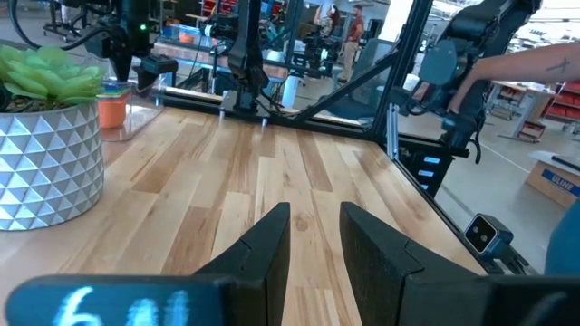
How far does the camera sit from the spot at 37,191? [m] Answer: About 0.28 m from the camera.
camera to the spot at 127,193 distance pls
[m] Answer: Estimated at 0.39 m.
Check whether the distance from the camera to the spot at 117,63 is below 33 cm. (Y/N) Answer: N.
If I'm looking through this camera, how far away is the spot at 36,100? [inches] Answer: 11 in or so.
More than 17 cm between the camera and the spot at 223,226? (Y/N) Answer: Y.
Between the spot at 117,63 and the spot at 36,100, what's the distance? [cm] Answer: They're about 29 cm apart.
